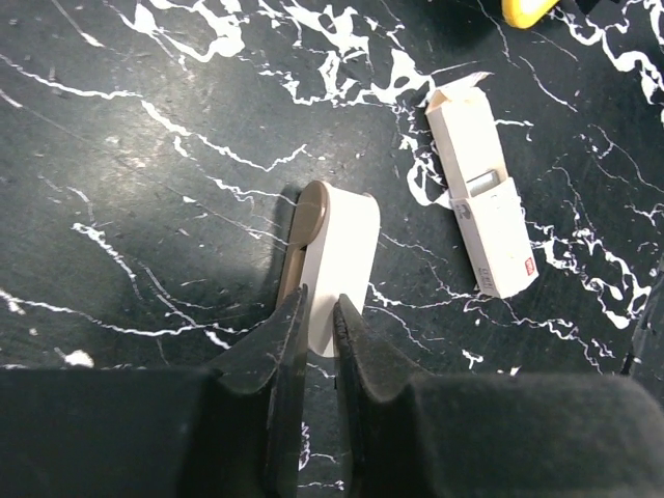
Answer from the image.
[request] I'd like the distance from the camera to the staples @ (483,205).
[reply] 0.193 meters
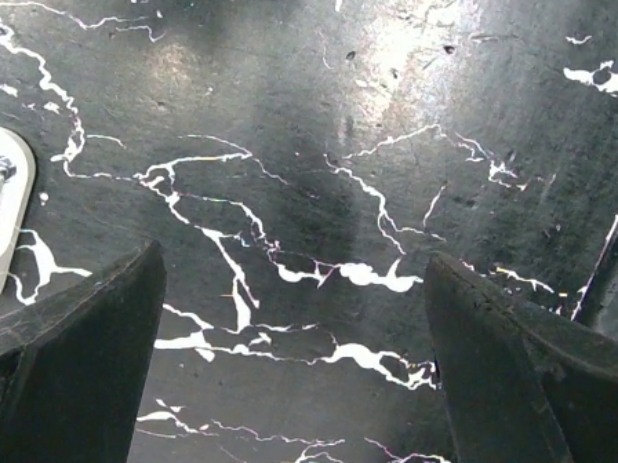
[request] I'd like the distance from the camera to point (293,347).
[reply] 0.213 meters
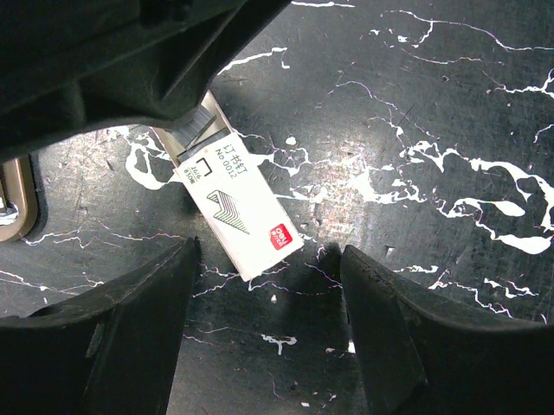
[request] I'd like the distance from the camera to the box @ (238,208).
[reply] 0.134 meters
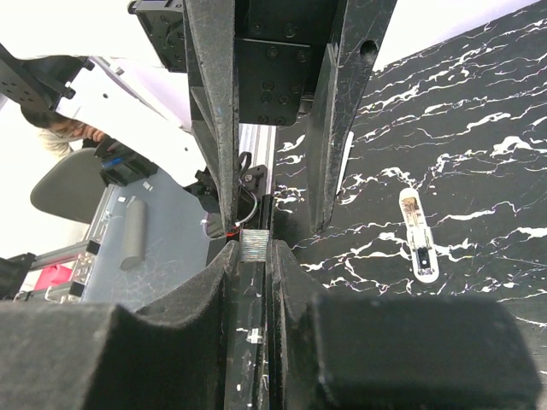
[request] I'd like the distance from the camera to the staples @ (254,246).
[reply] 0.152 meters
